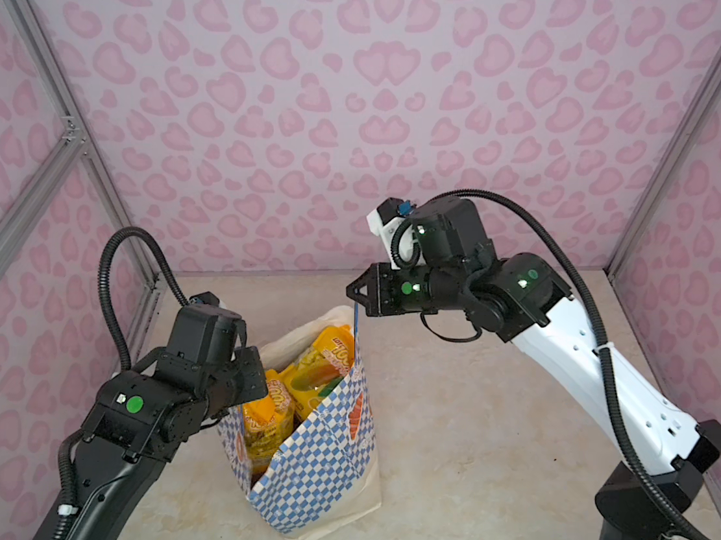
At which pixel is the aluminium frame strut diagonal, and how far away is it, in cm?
(5, 224), 75.0 cm
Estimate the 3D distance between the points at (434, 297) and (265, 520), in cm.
39.4
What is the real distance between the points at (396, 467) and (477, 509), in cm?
16.0
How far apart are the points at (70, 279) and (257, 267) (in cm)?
42.9
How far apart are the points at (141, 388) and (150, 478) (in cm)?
8.1
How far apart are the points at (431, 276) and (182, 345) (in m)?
0.28
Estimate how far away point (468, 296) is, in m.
0.49
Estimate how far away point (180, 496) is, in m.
0.88
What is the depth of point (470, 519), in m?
0.85
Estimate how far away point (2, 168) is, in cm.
77.3
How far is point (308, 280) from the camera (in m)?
1.23
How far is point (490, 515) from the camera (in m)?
0.86
